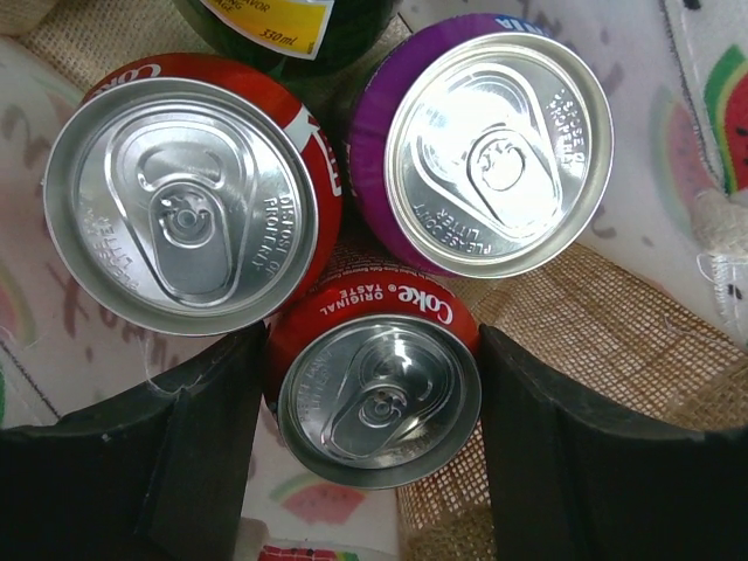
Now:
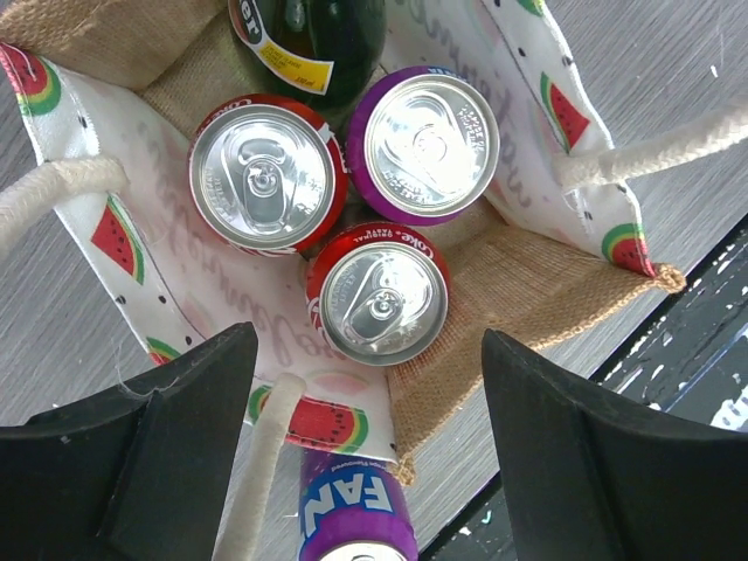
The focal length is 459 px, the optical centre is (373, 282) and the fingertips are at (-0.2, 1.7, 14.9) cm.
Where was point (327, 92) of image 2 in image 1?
[318, 56]
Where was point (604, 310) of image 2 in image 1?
out of view
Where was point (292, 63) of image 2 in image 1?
[253, 2]
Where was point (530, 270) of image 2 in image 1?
[610, 334]
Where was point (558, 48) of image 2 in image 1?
out of view
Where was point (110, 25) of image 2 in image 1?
out of view
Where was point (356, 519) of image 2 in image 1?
out of view
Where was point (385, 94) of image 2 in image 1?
[427, 66]
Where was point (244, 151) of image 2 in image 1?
[150, 165]
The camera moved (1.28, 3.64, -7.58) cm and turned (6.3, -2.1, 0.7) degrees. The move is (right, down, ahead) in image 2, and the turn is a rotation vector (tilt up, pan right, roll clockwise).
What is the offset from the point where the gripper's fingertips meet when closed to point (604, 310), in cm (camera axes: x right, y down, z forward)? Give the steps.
Match in image 1: out of view, so can't triangulate
Depth by eye ≈ 16.0 cm
Right of the camera = (x - centre x) · depth / focal length = (604 - 373) · 16.0 / 459 = 8.1 cm
Down from the camera = (y - centre y) · depth / focal length = (310 - 282) · 16.0 / 459 = 1.0 cm
From the fingertips = (right, down, depth) - fingertips = (8.1, 1.0, 16.0) - (-0.2, 1.7, 14.9) = (8.3, -0.7, 1.1) cm
If I closed now, would that point be between the fingertips? no
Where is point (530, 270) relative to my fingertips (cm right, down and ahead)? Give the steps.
Match in image 1: (610, 334)
Lens distortion: small
Without the rotation = (610, 334) rotated by (-6.3, 2.1, -0.7) degrees = (637, 384)
Parallax in y = 384 - 270 = 114 px
Pixels from centre = 384 - 282 = 102 px
Depth = (focal length · move down - pixels from centre · move ahead) / parallax = (459 · 3.64 - 102 · (-7.58)) / 114 = (1670.76 - (-773.16)) / 114 = 2443.92 / 114 = 21.4 cm
Right of the camera = (x - centre x) · depth / focal length = (530 - 373) · 21.4 / 459 = 7.3 cm
Down from the camera = (y - centre y) · depth / focal length = (270 - 282) · 21.4 / 459 = -0.6 cm
From the fingertips = (right, down, depth) - fingertips = (7.3, -0.6, 21.4) - (-0.2, 1.7, 14.9) = (7.5, -2.3, 6.5) cm
If I closed now, would that point be between the fingertips? no
